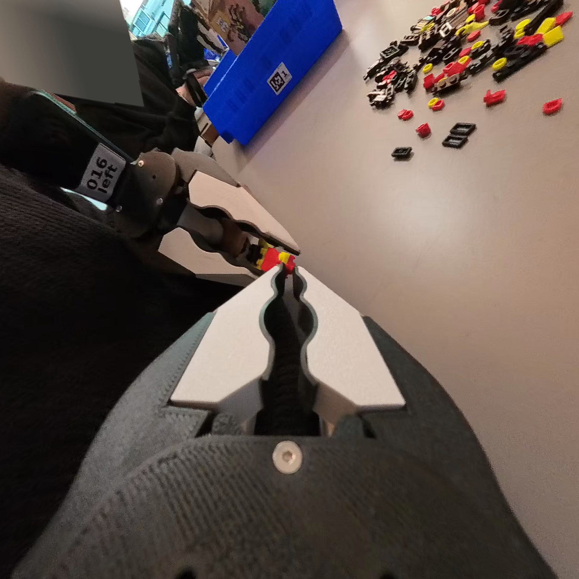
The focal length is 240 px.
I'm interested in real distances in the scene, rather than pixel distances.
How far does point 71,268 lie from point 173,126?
3.111 ft

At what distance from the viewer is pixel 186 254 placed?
0.18m

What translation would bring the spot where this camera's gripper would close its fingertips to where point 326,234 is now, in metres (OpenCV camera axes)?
(0.037, -0.042, 0.094)

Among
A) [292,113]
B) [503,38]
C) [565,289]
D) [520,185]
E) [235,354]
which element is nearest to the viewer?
[235,354]

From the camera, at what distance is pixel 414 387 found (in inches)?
2.67

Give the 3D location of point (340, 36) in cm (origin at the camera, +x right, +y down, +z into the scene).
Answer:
(8.9, -44.2, 42.5)

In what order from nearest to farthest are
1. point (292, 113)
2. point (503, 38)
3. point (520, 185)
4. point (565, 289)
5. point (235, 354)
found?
point (235, 354), point (565, 289), point (520, 185), point (503, 38), point (292, 113)

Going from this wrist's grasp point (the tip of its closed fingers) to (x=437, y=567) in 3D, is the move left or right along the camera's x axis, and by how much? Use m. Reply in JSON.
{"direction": "right", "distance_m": 0.023}

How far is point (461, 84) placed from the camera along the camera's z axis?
0.688ft

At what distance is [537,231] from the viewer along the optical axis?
0.13 meters

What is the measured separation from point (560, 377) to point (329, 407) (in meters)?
0.12

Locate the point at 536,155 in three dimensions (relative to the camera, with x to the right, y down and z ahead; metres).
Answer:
(0.152, -0.083, 0.150)

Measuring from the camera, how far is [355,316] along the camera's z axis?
0.09 meters

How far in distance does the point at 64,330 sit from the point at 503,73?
36.1 centimetres

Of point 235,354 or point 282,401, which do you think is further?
point 282,401

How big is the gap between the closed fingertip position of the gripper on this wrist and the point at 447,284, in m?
0.10

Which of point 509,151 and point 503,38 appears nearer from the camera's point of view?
point 509,151

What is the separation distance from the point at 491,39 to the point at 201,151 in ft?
2.83

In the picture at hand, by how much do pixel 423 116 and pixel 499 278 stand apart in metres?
0.18

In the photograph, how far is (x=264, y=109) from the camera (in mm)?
486

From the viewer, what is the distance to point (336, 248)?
9.06 inches

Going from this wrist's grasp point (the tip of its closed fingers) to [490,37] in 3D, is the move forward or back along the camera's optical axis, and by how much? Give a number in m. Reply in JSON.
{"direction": "forward", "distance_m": 0.056}

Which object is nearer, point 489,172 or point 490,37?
point 489,172

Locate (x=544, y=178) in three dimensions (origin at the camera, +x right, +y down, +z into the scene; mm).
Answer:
(149, -65, 142)

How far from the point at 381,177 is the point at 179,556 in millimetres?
262

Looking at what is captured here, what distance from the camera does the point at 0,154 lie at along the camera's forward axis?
4.82 inches

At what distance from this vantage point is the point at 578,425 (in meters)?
0.10
